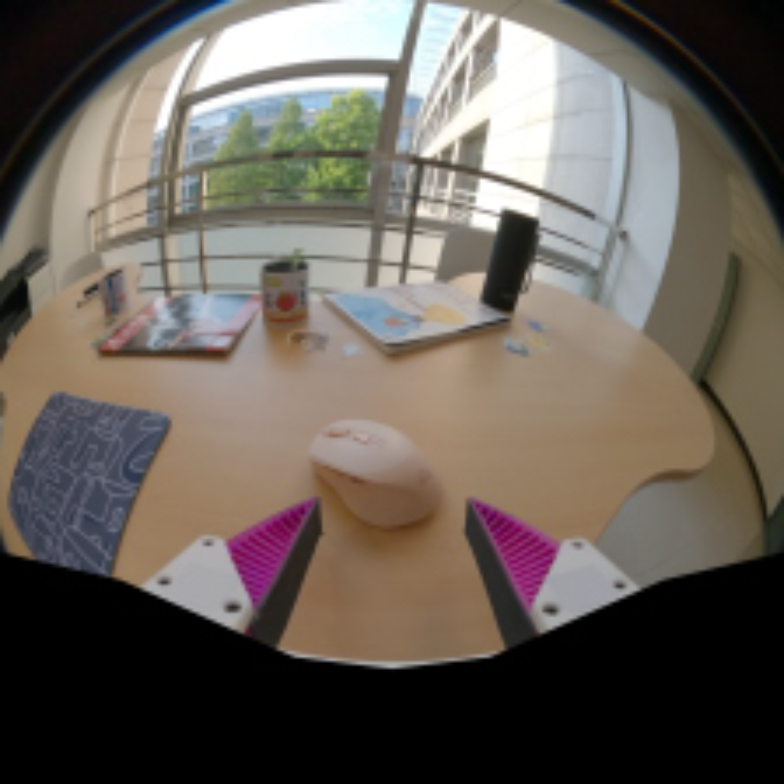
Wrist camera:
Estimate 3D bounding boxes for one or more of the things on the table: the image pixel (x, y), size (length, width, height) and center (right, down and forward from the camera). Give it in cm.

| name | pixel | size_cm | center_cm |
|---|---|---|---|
| beige computer mouse | [379, 474] | [9.9, 6.3, 3.8] | [-1.5, 6.2, 22.7] |

